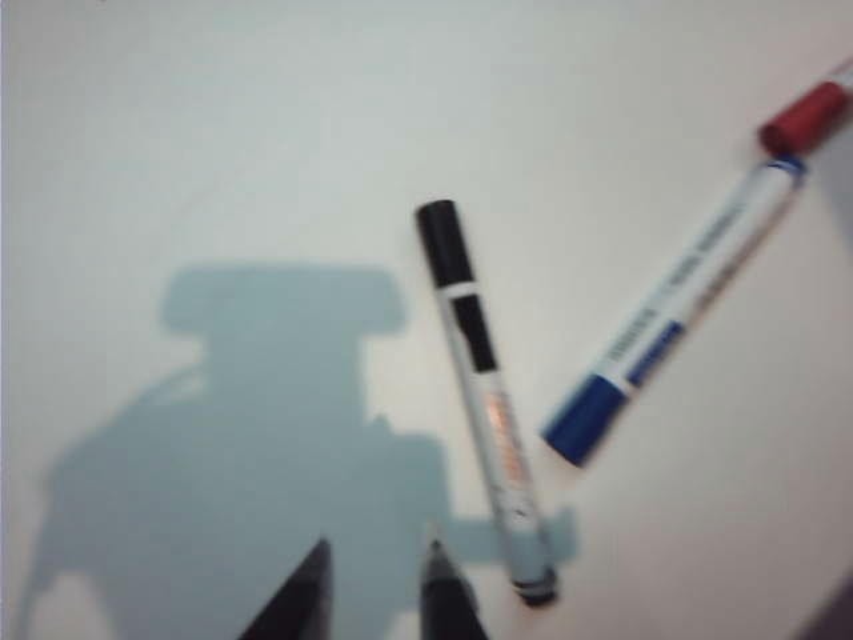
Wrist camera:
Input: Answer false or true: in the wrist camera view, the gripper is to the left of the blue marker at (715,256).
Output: true
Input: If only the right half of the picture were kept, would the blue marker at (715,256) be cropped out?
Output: no
